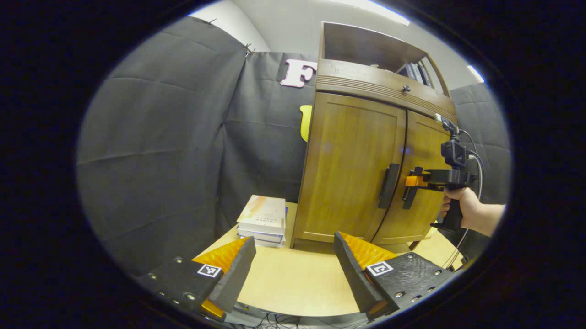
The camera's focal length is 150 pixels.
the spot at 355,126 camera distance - 34 centimeters.
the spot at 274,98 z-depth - 77 centimeters.
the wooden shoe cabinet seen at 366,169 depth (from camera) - 35 centimeters.
